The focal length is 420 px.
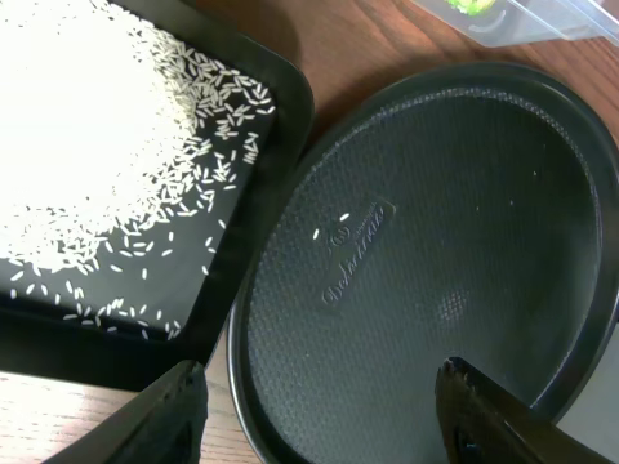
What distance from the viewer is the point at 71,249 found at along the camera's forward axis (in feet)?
0.743

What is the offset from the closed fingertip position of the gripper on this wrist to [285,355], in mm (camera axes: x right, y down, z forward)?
(-18, 50, 193)

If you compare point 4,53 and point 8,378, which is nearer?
point 4,53

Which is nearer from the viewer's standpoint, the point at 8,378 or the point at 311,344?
the point at 8,378

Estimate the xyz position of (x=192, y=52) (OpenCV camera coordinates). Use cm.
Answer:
(-6.1, -9.5, 22.2)

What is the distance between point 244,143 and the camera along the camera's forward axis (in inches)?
9.58

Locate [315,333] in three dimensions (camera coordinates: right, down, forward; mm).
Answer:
(4, 70, 292)

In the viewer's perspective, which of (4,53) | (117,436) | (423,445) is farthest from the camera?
(423,445)

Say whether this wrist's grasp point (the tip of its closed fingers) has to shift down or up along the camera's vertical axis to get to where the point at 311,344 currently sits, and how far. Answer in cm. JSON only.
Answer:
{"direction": "down", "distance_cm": 4.5}

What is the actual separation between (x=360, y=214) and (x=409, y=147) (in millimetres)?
56

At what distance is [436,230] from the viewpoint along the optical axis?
1.004ft

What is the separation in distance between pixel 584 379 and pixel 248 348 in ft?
1.086

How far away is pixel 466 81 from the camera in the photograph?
281 mm

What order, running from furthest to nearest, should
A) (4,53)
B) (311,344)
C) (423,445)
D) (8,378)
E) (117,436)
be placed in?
(423,445)
(311,344)
(8,378)
(4,53)
(117,436)

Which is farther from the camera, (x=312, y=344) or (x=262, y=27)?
(x=312, y=344)

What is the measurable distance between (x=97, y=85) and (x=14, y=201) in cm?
7.1

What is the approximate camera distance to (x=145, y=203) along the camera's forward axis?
0.233m

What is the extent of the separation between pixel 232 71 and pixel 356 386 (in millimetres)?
235

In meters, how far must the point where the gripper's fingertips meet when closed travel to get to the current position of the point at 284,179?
0.162

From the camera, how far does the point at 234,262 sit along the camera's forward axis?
251mm

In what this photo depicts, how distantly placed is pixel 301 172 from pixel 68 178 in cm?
12.4

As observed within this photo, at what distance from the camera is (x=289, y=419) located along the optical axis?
30.2 cm

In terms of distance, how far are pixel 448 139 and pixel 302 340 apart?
17.3 cm

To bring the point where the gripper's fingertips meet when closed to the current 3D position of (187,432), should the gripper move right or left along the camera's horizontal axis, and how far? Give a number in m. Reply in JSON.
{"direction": "left", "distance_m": 0.027}

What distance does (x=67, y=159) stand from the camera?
0.216 meters

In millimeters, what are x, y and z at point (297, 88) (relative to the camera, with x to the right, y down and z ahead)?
(-6, -78, 227)

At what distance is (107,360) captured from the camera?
0.770ft
